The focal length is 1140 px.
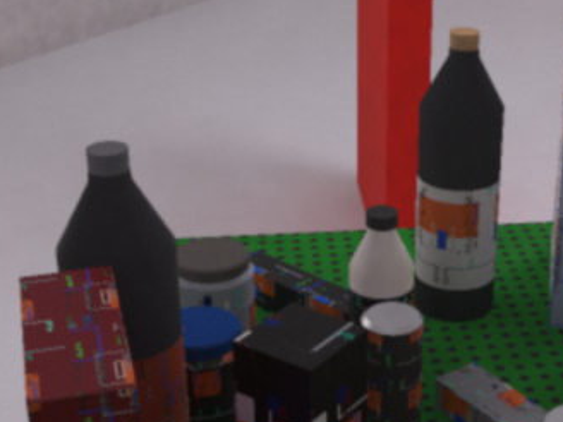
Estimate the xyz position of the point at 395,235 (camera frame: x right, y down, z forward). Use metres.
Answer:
(0.105, 0.023, 1.042)

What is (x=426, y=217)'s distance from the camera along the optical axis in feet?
3.876

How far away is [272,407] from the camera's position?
829 mm

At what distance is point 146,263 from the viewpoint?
85.0cm

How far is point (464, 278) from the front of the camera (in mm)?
1191

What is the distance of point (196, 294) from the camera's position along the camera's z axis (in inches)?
44.28

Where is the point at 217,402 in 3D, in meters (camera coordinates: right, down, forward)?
(-0.054, 0.164, 0.988)

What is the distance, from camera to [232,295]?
113.0cm

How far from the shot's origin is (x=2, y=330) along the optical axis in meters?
2.532

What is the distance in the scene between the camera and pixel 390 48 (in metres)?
2.404

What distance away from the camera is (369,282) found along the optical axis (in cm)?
103.9

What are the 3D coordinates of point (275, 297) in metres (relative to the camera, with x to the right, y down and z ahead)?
(-0.006, 0.093, 1.232)
